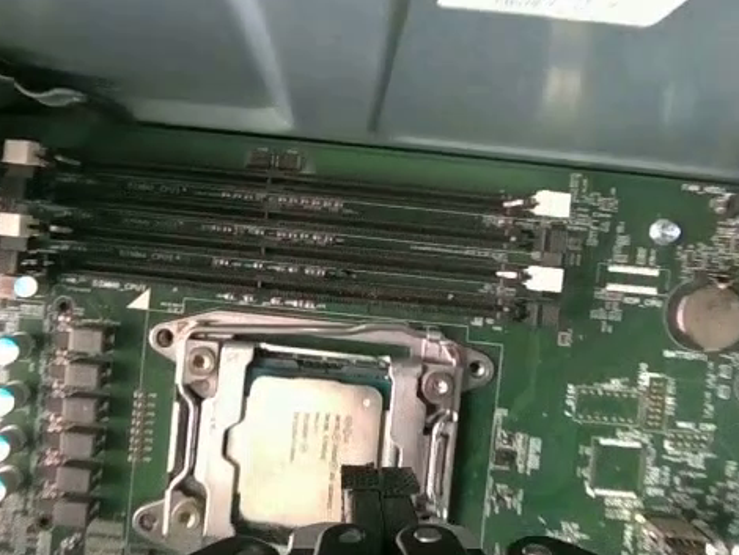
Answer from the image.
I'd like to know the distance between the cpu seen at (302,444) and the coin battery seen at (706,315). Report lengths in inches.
approx 5.0 inches
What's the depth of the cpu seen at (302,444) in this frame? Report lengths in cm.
Estimated at 18.4 centimetres.
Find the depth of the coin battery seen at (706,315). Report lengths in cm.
I'd say 18.9 centimetres.
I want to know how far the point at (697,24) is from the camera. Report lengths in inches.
Maybe 3.4 inches.
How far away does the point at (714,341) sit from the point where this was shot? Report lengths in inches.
7.5 inches from the camera.
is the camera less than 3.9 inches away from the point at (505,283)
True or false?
false
